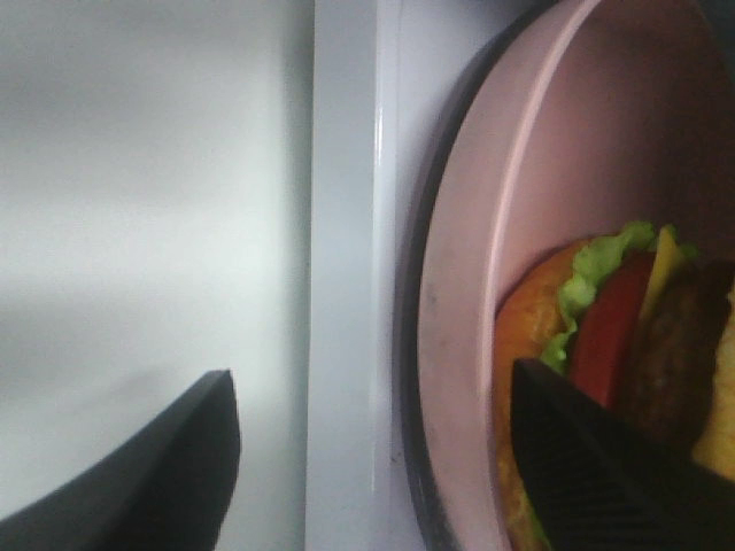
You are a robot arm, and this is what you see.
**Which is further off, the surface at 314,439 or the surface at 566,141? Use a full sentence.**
From the camera's viewpoint, the farther of the surface at 314,439 and the surface at 566,141 is the surface at 566,141.

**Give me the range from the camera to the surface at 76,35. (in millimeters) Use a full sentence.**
The camera's distance to the surface at 76,35 comes out to 139 mm.

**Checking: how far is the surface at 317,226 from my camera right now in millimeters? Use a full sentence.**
The surface at 317,226 is at a depth of 156 mm.

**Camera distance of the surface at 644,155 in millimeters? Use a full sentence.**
The surface at 644,155 lies at roughly 225 mm from the camera.

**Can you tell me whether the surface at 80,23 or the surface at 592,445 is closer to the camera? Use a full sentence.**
Of the surface at 80,23 and the surface at 592,445, nearest the camera position is the surface at 592,445.

